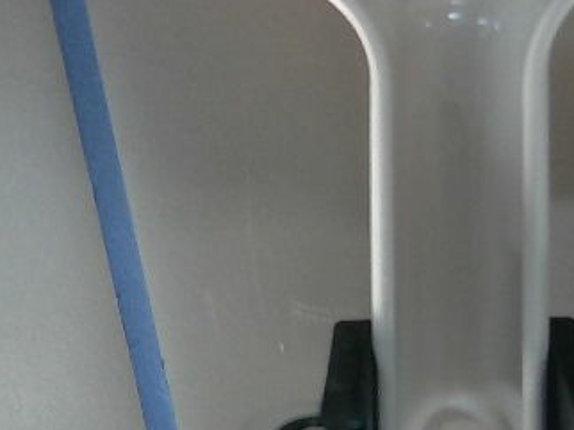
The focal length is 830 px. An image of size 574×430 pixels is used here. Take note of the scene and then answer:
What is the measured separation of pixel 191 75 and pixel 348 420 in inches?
5.19

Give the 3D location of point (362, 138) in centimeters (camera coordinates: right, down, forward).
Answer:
(2.0, -2.0, 21.9)

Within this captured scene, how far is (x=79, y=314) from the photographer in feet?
0.845

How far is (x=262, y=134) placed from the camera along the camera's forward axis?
22.6cm

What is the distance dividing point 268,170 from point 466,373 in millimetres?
97

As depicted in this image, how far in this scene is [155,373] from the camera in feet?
0.843

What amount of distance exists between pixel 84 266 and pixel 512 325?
14.4 cm

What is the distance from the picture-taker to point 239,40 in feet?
0.720

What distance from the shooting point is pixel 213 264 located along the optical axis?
241 mm

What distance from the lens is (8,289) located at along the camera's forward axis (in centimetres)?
26.1

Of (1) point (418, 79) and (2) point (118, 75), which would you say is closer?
(1) point (418, 79)

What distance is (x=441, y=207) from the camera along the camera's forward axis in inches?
5.88

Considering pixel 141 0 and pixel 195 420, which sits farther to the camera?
pixel 195 420

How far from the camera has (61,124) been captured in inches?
9.45

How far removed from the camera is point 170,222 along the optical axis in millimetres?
241

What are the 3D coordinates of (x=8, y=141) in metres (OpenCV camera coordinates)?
(-0.078, -0.021, 0.246)

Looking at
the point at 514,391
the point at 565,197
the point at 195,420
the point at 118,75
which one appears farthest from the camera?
the point at 195,420

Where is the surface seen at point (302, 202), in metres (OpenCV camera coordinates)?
(0.004, -0.003, 0.229)

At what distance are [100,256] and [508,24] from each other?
0.147 metres

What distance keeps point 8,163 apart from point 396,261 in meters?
0.140

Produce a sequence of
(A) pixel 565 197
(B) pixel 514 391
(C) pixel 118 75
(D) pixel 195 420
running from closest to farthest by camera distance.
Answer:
(B) pixel 514 391
(A) pixel 565 197
(C) pixel 118 75
(D) pixel 195 420

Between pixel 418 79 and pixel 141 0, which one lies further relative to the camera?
pixel 141 0

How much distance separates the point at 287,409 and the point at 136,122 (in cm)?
9.3
